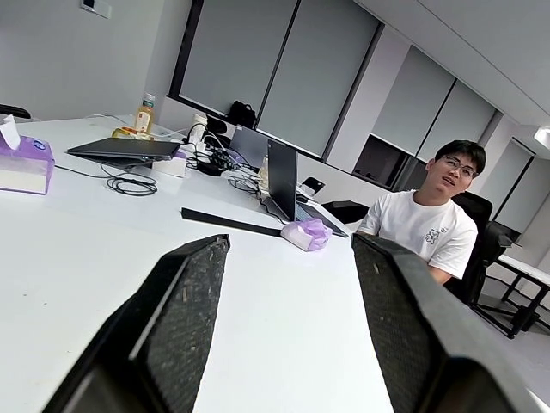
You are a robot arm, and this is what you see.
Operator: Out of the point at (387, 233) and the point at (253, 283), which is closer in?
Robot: The point at (253, 283).
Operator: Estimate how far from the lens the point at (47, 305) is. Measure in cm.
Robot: 24.9 centimetres.
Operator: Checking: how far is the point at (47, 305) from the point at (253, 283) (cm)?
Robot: 25.4 centimetres.
